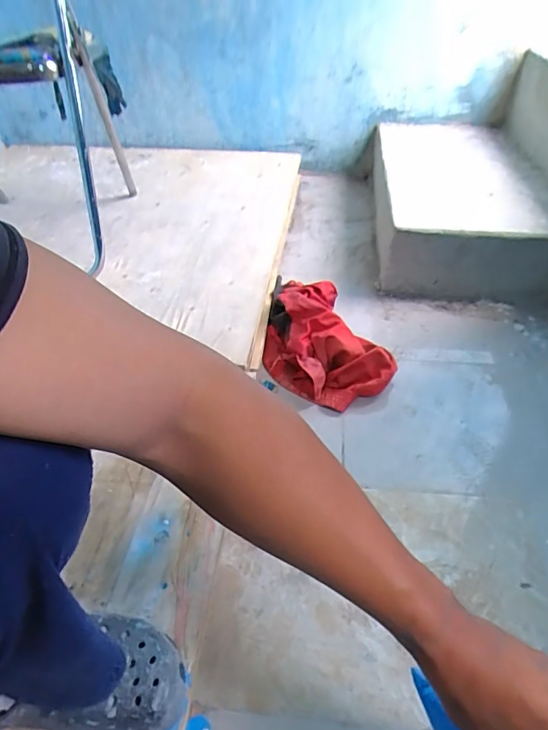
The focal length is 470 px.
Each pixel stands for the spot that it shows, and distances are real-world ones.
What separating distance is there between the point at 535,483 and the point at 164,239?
0.957 m

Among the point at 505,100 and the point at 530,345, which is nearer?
the point at 530,345

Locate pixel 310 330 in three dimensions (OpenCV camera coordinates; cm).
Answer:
(7.4, -7.1, 96.0)

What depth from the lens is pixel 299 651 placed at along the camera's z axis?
61.6cm

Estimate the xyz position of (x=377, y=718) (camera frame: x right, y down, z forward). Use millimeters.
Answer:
(124, 421, 559)

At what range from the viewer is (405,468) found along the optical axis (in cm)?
82.0

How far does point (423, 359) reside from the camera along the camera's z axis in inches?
40.71

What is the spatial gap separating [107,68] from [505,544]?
1332 millimetres

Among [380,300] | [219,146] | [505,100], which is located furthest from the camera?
[219,146]

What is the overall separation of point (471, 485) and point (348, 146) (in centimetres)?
131.0

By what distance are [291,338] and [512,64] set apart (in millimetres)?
1079

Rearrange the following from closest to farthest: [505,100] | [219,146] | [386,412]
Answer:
[386,412] < [505,100] < [219,146]

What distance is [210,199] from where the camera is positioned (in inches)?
56.48

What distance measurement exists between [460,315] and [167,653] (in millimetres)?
947

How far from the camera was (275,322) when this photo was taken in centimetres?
102.5

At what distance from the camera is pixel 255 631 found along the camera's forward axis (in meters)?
0.634

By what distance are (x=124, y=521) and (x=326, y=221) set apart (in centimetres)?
113.4

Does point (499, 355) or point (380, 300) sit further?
point (380, 300)

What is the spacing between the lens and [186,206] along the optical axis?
1.383m

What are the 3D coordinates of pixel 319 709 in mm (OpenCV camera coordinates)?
(56, 417, 568)

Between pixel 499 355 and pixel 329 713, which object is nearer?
pixel 329 713

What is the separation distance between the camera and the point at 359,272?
4.430 feet

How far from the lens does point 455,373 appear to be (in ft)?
3.265
